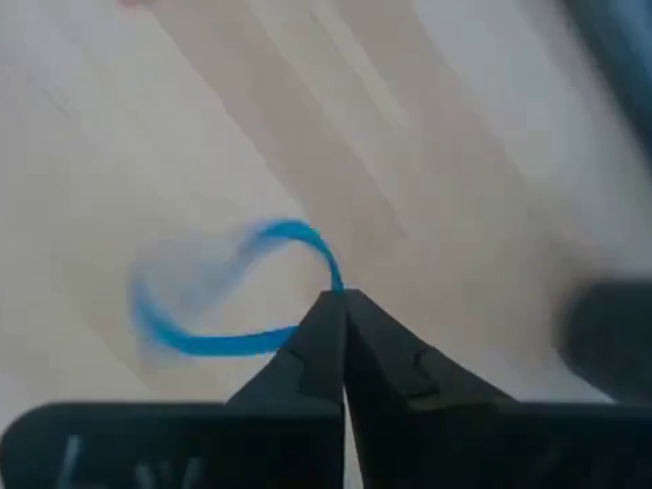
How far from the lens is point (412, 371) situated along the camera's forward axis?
6.7cm

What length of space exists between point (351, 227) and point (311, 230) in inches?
1.01

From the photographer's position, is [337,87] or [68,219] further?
[337,87]

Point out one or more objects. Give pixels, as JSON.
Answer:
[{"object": "blue rubber band", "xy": [209, 302]}]

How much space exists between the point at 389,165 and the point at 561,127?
0.138m

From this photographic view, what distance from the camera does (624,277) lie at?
1.160 feet

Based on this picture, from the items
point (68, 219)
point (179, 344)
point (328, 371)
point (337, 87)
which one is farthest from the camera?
point (337, 87)

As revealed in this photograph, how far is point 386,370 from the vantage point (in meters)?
0.067

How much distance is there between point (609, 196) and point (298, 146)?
242 mm

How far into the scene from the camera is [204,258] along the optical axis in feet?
0.808

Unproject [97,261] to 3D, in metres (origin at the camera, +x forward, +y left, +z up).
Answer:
(0.227, 0.124, -0.009)

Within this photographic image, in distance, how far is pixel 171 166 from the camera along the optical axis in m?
0.237

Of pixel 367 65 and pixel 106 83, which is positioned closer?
pixel 106 83

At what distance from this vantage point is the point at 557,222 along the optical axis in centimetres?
32.9

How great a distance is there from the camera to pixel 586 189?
336 millimetres

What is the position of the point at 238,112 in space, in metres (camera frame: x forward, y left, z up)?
(0.247, 0.051, 0.076)

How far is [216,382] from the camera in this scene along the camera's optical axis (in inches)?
9.97

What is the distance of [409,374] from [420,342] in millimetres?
12
